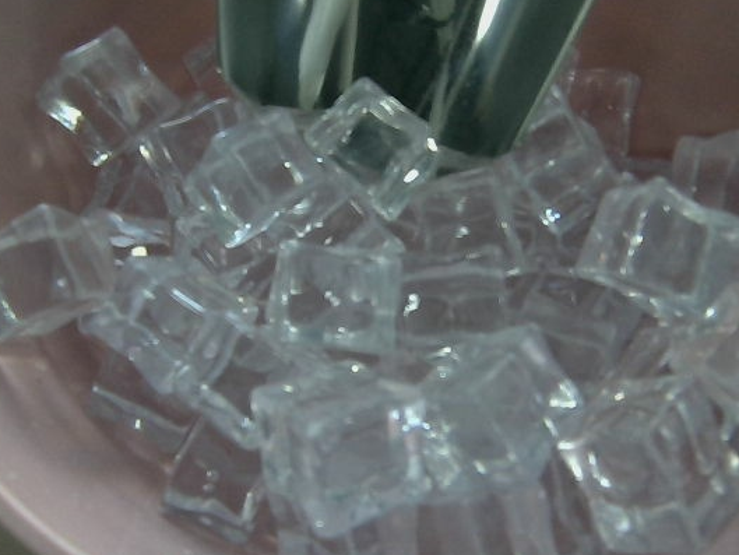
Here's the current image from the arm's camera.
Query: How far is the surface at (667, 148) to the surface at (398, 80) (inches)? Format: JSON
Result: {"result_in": 4.1}
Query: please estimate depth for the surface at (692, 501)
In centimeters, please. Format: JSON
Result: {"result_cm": 10.8}
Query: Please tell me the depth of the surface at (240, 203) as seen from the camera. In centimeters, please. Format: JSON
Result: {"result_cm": 15.1}
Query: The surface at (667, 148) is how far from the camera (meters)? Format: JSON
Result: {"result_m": 0.187}
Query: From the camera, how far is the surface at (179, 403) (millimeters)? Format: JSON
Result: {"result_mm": 145}
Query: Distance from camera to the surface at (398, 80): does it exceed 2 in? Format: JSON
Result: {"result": true}
